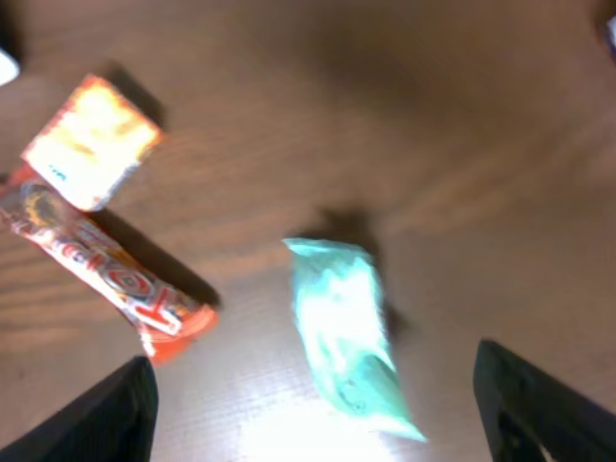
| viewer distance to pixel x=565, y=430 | 2.5 in |
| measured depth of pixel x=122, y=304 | 9.8 in |
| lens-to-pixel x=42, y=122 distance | 11.5 in |
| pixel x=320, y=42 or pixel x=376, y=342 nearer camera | pixel x=376, y=342 |
